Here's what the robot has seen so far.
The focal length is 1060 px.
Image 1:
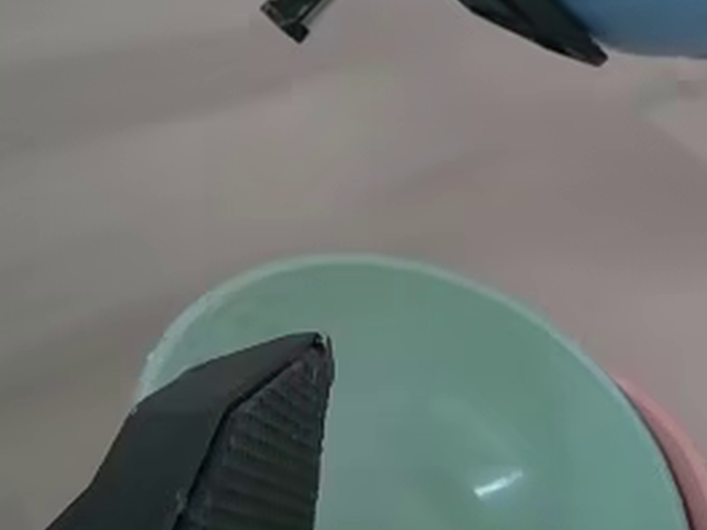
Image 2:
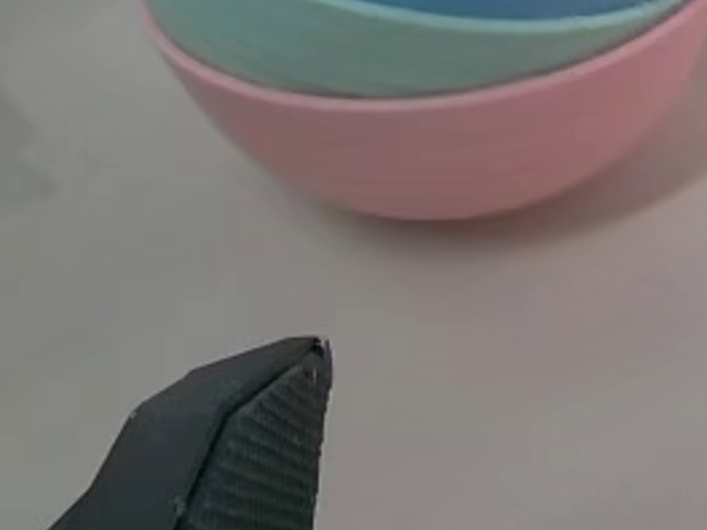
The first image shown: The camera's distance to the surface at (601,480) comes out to 10.6 inches.
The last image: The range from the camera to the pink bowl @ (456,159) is 7.9 inches.
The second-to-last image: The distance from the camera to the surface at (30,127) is 18.0 inches.
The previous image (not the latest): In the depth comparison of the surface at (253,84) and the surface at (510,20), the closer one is the surface at (510,20).
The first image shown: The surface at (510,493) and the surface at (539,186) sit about 6.9 inches from each other.
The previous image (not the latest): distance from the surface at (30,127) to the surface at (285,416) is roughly 15.5 inches
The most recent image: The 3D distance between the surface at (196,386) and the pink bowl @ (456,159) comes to 4.8 inches.
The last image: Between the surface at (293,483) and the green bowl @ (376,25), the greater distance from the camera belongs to the green bowl @ (376,25).
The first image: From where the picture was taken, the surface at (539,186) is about 16.6 inches away.
